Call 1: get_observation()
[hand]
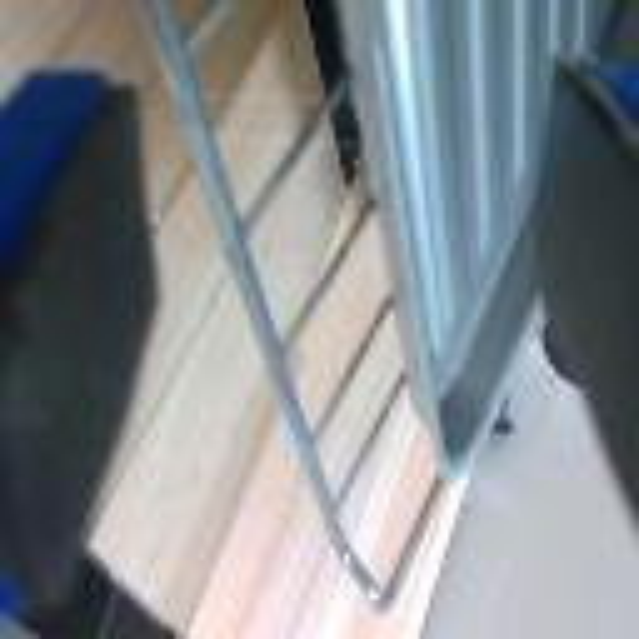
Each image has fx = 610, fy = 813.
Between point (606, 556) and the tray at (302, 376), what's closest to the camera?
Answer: the tray at (302, 376)
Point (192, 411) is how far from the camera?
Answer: 23.7 centimetres
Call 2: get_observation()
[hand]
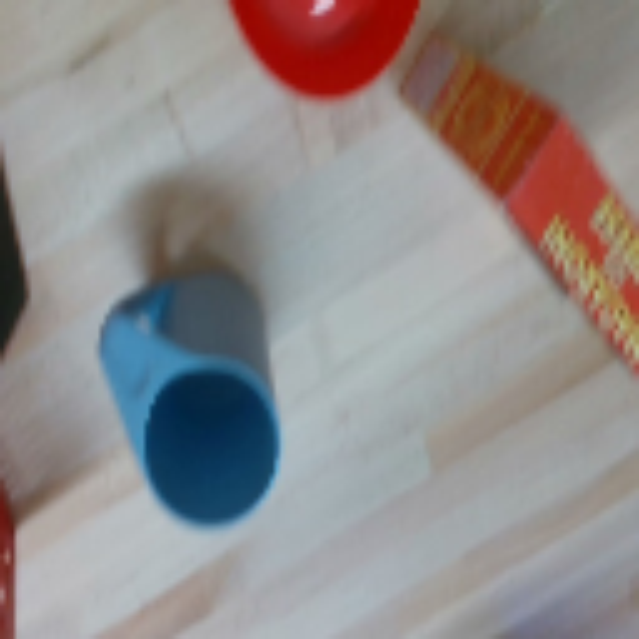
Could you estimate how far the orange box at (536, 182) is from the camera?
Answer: 26.5 centimetres
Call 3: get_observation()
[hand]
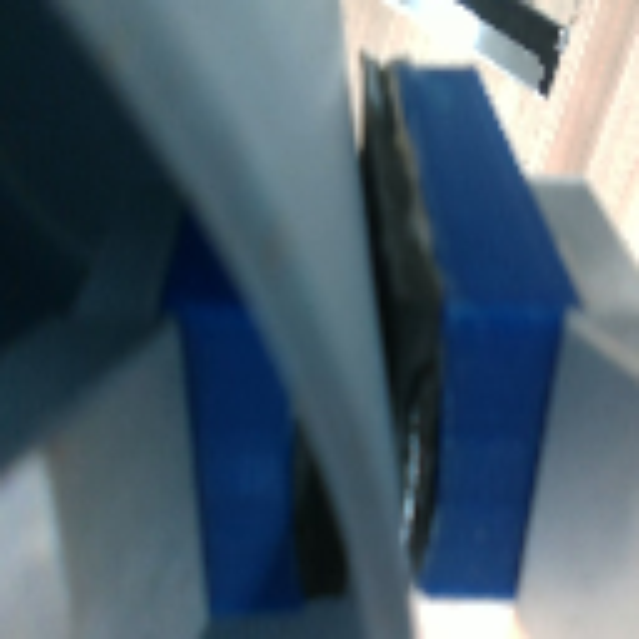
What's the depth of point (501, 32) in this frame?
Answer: 41.1 centimetres
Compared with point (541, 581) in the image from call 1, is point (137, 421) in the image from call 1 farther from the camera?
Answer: no
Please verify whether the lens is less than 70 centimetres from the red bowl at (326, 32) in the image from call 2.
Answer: yes
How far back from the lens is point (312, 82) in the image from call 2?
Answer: 35.6 centimetres
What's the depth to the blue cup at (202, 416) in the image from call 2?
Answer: 41.2 centimetres
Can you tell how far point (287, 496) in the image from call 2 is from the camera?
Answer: 48.6 centimetres
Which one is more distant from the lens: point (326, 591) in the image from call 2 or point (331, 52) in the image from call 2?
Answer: point (326, 591) in the image from call 2
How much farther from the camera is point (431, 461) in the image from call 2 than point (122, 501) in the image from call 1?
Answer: 28.1 centimetres
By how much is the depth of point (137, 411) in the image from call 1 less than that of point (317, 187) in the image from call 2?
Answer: 19.7 centimetres
